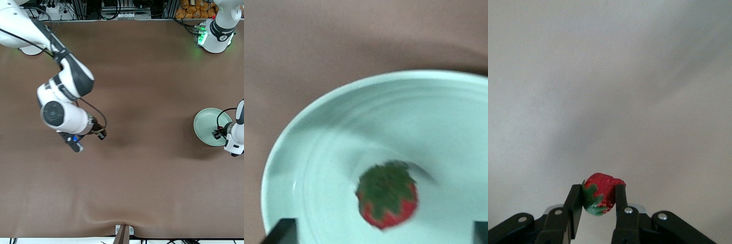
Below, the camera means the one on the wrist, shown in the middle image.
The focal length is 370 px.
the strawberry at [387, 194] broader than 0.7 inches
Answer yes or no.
yes
